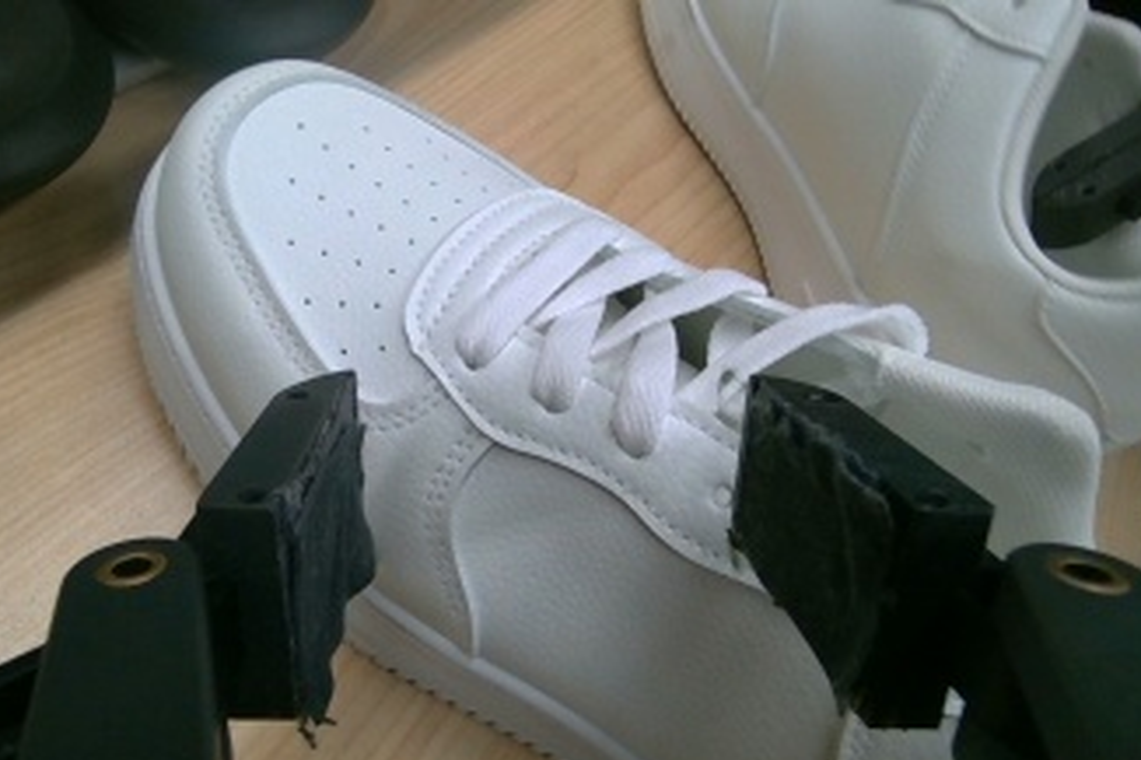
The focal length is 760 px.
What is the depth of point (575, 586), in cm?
13.7
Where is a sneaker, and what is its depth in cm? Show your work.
Location: (355, 246)
Opposite edges: (472, 707), (664, 252)
Size in pixels = sqrt((664 - 472)**2 + (707 - 252)**2) = 494 px
Physical size ~ 10.3 cm
Depth = focal length * physical size / size in pixels = 760 * 10.3 / 494 = 15.8 cm
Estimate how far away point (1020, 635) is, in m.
0.063
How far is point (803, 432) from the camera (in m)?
0.088
